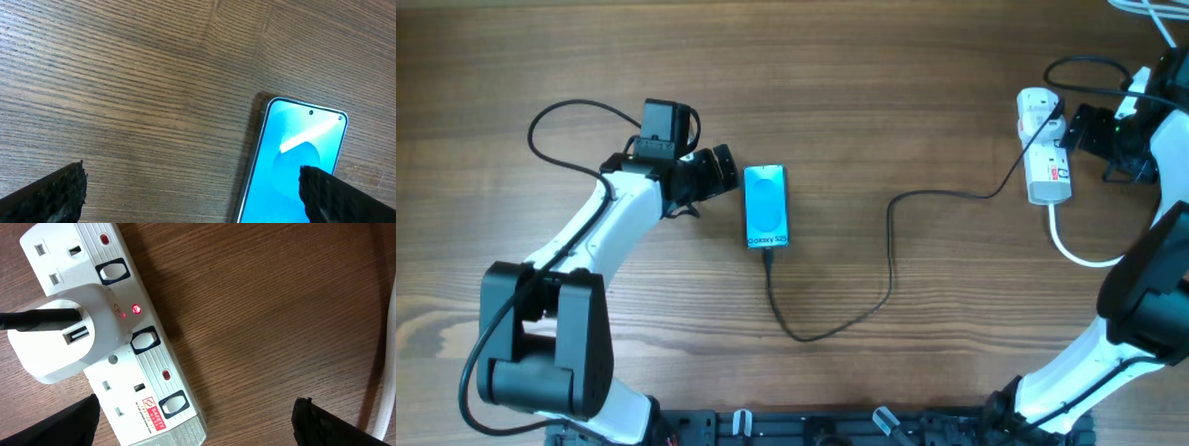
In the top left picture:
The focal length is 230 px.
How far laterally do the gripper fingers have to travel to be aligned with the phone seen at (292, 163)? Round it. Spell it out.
right by seven centimetres
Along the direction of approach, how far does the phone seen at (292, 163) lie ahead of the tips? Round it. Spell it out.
five centimetres
